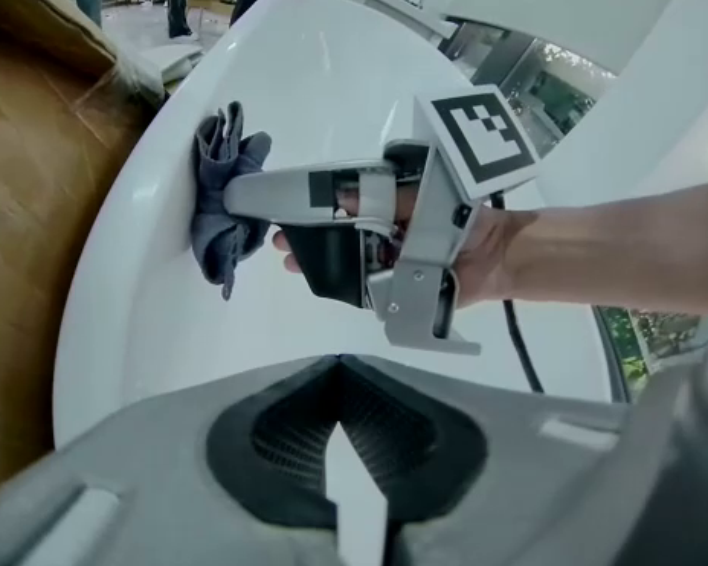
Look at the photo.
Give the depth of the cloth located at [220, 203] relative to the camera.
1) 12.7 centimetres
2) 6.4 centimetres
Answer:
1)
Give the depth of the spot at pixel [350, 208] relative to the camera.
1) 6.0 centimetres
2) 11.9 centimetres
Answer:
2)
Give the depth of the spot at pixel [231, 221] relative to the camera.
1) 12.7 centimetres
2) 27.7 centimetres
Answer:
1)
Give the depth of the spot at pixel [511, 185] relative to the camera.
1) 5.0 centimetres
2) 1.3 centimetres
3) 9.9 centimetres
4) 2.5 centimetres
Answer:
3)
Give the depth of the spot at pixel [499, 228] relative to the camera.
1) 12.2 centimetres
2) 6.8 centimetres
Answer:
1)
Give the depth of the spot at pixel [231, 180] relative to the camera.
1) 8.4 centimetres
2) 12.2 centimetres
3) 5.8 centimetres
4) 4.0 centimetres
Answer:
2)
